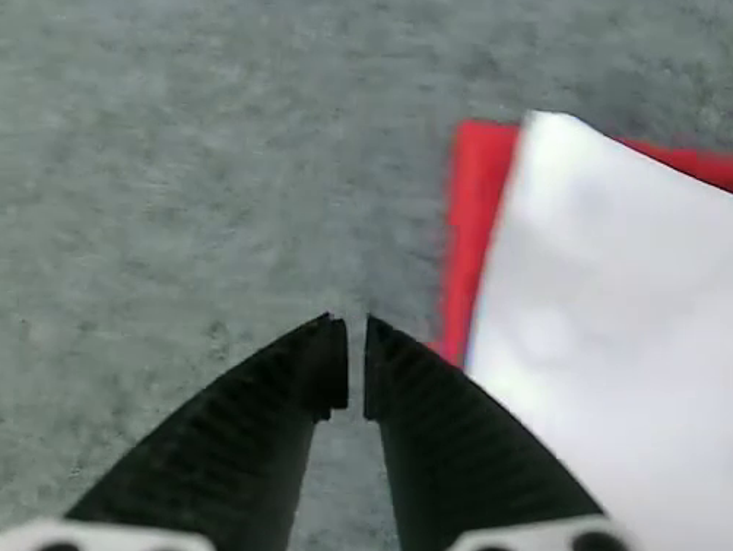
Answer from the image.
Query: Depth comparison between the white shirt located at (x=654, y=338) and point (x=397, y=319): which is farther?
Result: point (x=397, y=319)
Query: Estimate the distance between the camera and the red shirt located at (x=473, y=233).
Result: about 232 mm
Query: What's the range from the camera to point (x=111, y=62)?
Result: about 243 mm
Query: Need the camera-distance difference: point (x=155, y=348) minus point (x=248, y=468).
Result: about 158 mm
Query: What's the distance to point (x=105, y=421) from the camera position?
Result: about 254 mm
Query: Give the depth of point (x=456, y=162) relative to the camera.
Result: about 239 mm
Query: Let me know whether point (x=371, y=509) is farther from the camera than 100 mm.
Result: yes
